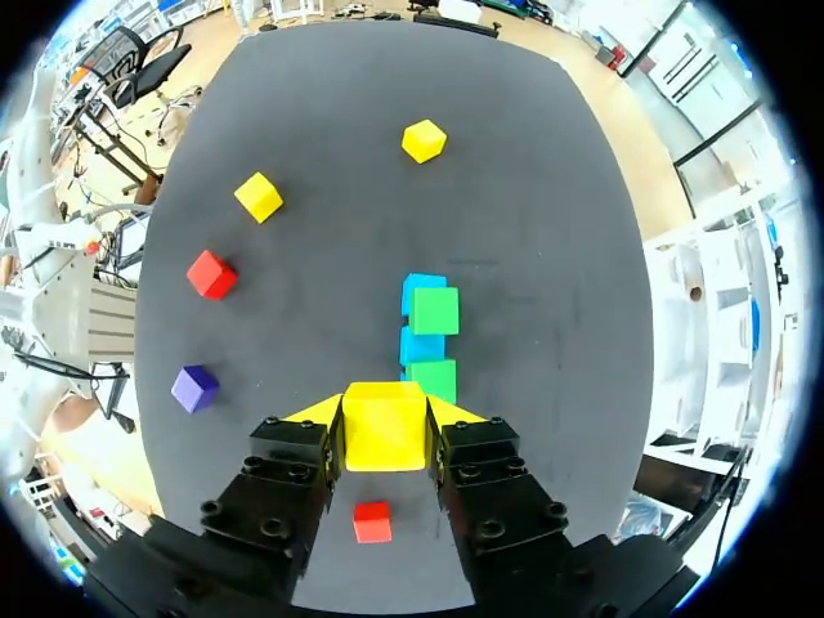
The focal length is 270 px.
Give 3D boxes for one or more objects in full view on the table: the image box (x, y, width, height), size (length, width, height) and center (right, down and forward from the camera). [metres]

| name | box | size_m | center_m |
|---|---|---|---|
| purple cube | [171, 366, 48, 47] | [0.036, 0.034, 0.032] | [-0.188, 0.074, 0.179] |
| red cube | [187, 250, 50, 50] | [0.037, 0.035, 0.030] | [-0.173, -0.028, 0.193] |

